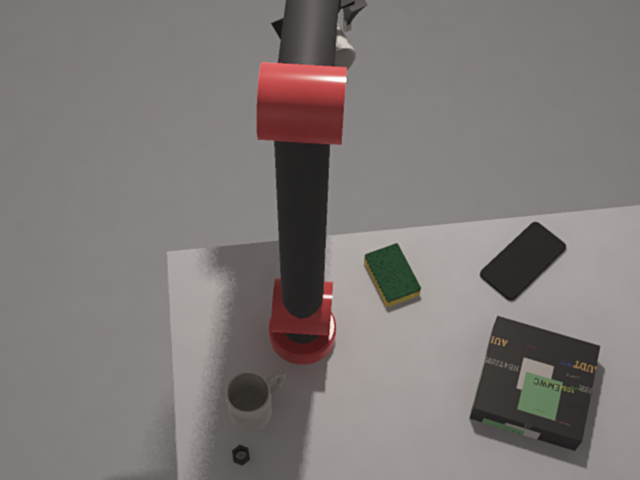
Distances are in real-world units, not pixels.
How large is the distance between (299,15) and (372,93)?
67.24 inches

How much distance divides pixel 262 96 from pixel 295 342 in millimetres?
635

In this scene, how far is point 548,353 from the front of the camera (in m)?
1.540

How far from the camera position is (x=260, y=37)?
289.6cm

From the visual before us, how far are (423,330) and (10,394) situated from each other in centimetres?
117.1

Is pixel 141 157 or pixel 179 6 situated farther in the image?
pixel 179 6

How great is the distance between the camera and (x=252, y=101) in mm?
2773

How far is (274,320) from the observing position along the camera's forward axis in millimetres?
1475

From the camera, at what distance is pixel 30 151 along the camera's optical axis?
267.1 cm

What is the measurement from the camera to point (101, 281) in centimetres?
247.0

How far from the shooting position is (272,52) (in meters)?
2.867

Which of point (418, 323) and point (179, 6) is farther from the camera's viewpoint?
point (179, 6)

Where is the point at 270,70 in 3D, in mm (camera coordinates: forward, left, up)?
(1013, 52, 177)

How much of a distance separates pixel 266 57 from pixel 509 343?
1.556m

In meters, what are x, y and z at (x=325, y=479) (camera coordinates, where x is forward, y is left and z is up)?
(1.478, -0.008, -0.365)

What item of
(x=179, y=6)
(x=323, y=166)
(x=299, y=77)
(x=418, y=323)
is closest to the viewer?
(x=299, y=77)

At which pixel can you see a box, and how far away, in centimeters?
(536, 383), 151.4 centimeters

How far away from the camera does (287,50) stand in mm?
1066
